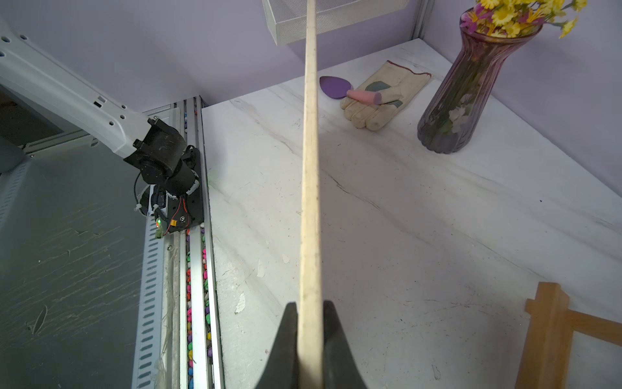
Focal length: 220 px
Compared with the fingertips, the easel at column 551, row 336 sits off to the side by 0.282 m right.
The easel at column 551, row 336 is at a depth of 0.252 m.
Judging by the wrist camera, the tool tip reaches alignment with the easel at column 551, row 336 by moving down.
